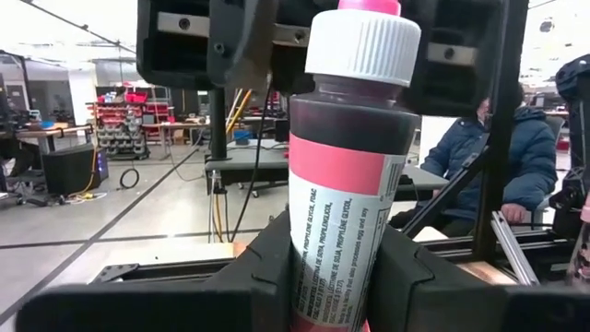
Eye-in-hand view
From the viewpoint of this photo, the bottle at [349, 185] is 2.8 in away.
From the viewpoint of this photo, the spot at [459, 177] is 22.0 in away.
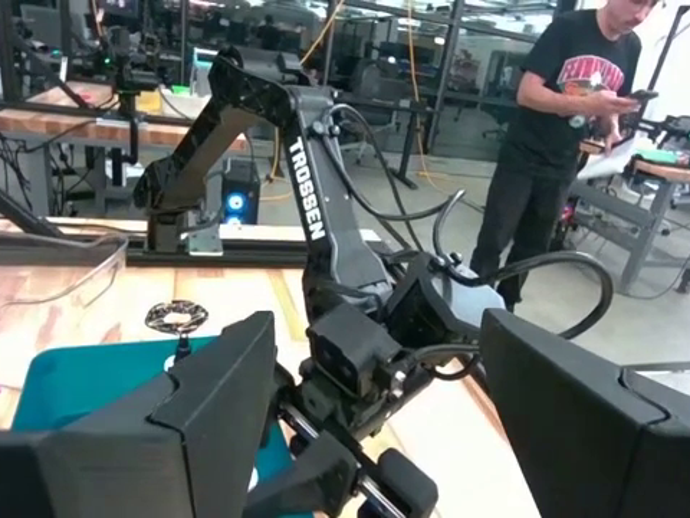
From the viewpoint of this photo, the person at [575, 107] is 67.7 in away.
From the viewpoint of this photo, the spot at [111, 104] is 65.6 in away.
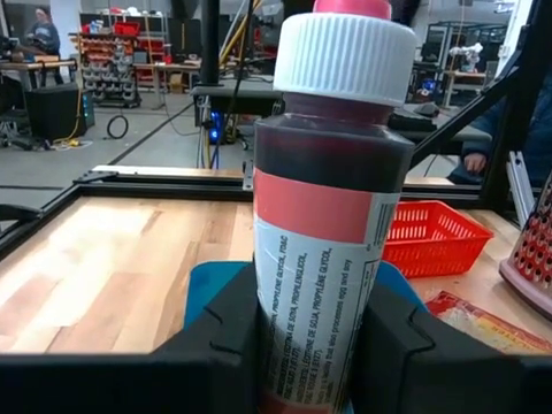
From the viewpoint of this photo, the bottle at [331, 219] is 2.6 in away.
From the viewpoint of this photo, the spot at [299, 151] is 2.5 in away.
